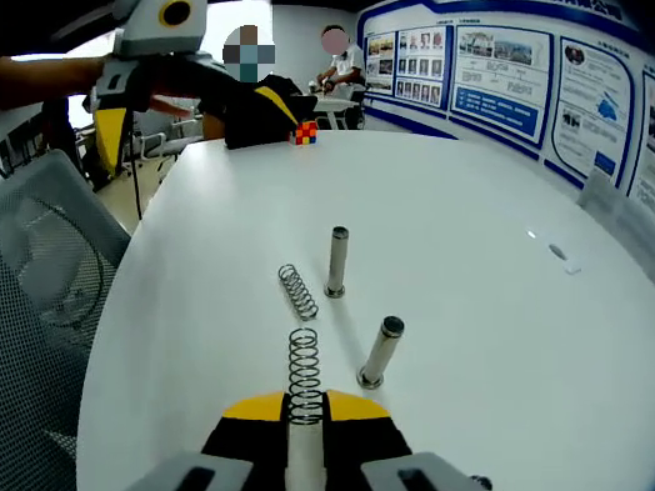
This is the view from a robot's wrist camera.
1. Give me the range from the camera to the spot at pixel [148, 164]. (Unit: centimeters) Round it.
307 cm.
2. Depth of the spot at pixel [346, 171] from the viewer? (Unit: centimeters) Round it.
45 cm.
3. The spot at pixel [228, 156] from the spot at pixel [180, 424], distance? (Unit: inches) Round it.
21 in.
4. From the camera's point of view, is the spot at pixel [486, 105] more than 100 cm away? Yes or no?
Yes.
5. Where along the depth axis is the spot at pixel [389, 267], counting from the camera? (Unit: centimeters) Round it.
25 cm.
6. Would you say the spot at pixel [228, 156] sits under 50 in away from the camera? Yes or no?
Yes.
